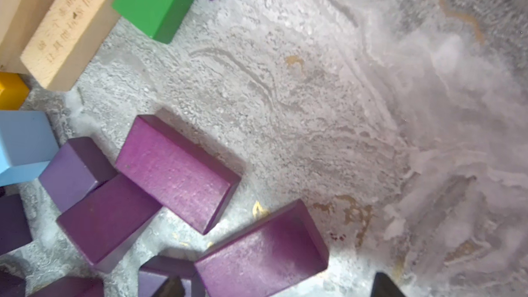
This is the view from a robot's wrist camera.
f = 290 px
Left/right direction to push the green block near (153, 0) to the purple bar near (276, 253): right.
Left/right direction to push the purple bar to the purple cube near (162, 160): left.
The green block near (153, 0) is the target; the vertical direction the purple bar needs to travel in the image is up.
Vertical direction in the photo, the purple bar to the purple cube near (162, 160): up.
